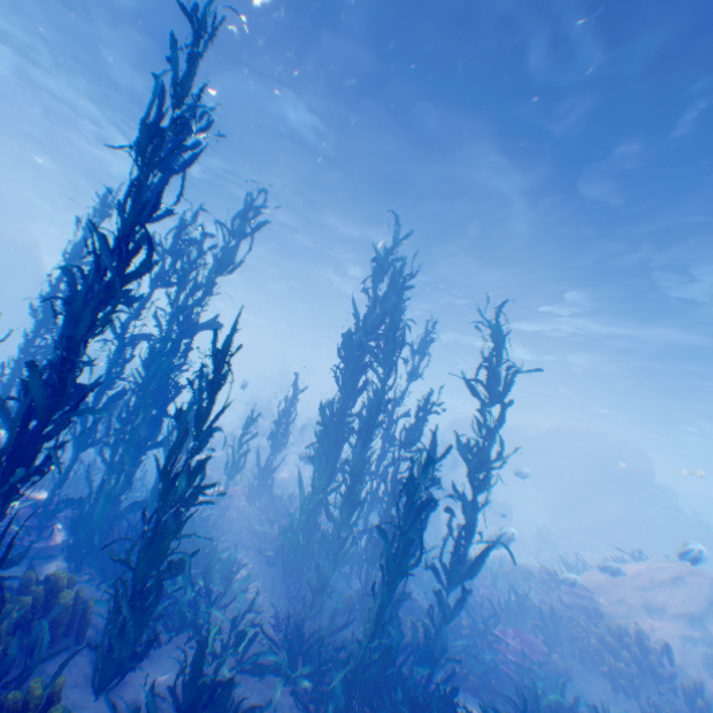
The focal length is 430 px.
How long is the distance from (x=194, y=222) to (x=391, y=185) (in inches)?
325

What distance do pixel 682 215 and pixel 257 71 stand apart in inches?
499

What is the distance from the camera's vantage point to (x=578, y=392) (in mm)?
35903

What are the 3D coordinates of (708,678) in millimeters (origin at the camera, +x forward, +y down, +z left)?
(9881, 6875, -7499)

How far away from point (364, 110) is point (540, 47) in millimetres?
4778

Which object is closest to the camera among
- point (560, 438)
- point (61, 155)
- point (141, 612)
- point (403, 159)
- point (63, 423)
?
point (63, 423)

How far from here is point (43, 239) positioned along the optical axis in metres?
42.6

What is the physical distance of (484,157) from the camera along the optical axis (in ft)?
41.1

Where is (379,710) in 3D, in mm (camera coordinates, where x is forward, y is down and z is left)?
(5886, 4692, -284)

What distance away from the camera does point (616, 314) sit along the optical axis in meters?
20.0

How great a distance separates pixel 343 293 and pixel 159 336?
21.5 meters

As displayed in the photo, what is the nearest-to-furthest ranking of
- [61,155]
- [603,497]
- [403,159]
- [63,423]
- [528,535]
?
[63,423], [403,159], [61,155], [528,535], [603,497]

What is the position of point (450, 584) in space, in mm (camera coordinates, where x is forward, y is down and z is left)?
(7982, 4088, -1666)

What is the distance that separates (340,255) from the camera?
22.9m

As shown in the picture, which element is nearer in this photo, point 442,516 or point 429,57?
point 429,57

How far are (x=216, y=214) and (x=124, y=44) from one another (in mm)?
10440

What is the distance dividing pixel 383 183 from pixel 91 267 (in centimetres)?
1235

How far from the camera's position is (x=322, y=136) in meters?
13.6

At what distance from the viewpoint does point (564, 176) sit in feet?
40.6

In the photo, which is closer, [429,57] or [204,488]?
[204,488]

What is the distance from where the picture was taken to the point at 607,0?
775cm

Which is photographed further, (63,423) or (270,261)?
(270,261)

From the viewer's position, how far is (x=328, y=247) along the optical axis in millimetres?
22338
